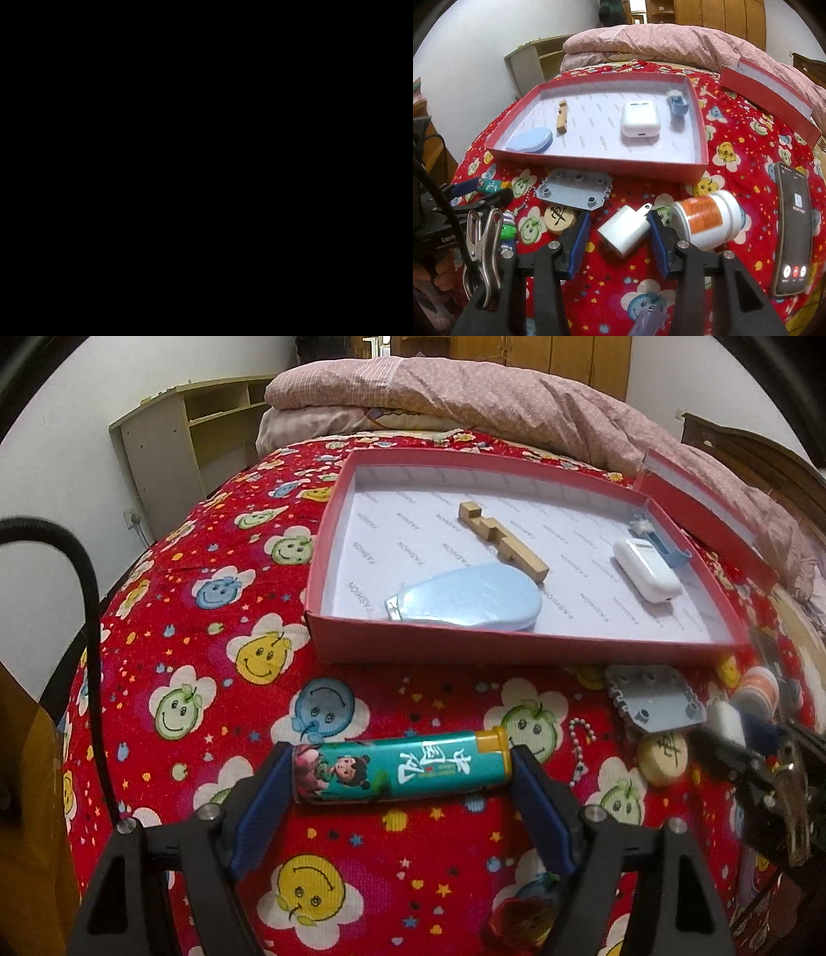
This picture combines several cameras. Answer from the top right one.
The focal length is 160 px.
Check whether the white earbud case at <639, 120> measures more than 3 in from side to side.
no
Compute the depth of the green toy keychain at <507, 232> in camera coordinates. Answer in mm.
~117 mm
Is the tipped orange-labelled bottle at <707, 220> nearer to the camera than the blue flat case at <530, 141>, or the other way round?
the tipped orange-labelled bottle
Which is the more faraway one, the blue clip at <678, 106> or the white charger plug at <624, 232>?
the blue clip
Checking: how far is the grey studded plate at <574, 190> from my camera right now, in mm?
~136 mm
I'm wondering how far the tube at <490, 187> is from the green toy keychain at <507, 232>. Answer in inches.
~3.2 in
